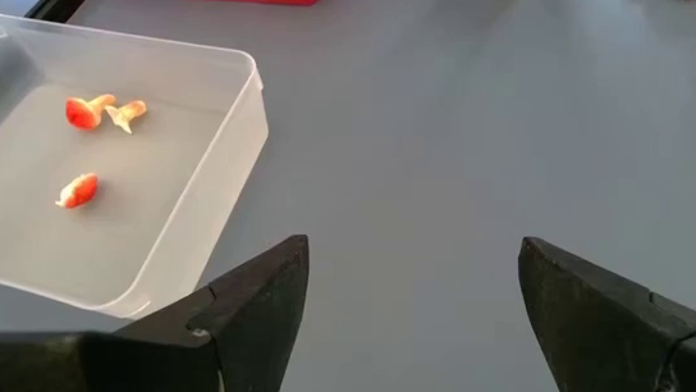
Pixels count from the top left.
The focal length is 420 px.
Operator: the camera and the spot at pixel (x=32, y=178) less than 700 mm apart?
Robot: yes
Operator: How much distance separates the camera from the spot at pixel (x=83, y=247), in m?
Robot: 0.303
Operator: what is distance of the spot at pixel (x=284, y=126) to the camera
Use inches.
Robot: 13.5
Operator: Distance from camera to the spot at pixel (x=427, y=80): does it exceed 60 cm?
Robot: no
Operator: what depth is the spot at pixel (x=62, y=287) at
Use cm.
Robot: 28.9
